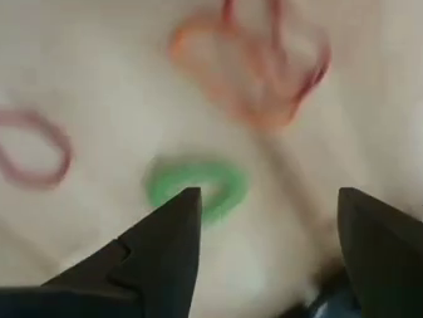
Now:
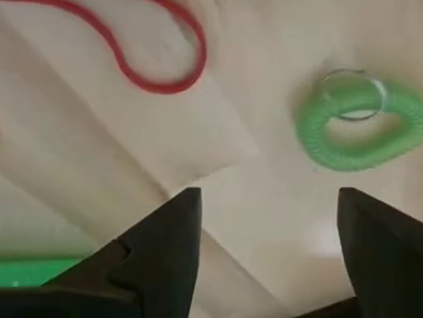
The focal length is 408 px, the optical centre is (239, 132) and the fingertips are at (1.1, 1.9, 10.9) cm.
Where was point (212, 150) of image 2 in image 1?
[87, 226]
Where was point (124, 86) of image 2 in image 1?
[11, 184]
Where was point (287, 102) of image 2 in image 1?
[141, 183]
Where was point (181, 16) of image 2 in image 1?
[46, 131]
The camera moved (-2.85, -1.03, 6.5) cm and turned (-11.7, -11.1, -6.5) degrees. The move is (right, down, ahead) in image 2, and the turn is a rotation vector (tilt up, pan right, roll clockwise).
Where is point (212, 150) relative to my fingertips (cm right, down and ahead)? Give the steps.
In image 1: (87, 226)
Lens distortion: small
Without the rotation = (87, 226) rotated by (11.7, 11.1, 6.5) degrees = (170, 126)
Parallax in x = 170 - 212 = -42 px
Pixels from centre = 170 - 239 = -69 px
Depth = (focal length · move right - pixels from centre · move ahead) / parallax = (408 · (-2.85) - (-69) · 6.5) / (-42) = (-1162.8 - (-448.5)) / (-42) = -714.3 / (-42) = 17.0 cm
Right of the camera = (x - centre x) · depth / focal length = (212 - 239) · 17.0 / 408 = -1.1 cm
Down from the camera = (y - centre y) · depth / focal length = (150 - 132) · 17.0 / 408 = 0.8 cm
Offset = (right, down, depth) - fingertips = (-1.1, 0.8, 17.0) - (1.1, 1.9, 10.9) = (-2.2, -1.1, 6.1) cm
Between the fingers? no
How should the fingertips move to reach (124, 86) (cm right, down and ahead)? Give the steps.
In image 1: (11, 184)
Lens distortion: small, but the shift is too small to rely on once the turn is undone
Depth by eye ≈ 13.5 cm
Right of the camera = (x - centre x) · depth / focal length = (124 - 239) · 13.5 / 408 = -3.8 cm
Down from the camera = (y - centre y) · depth / focal length = (86 - 132) · 13.5 / 408 = -1.5 cm
Offset = (right, down, depth) - fingertips = (-3.8, -1.5, 13.5) - (1.1, 1.9, 10.9) = (-4.9, -3.4, 2.6) cm
Between the fingers? no
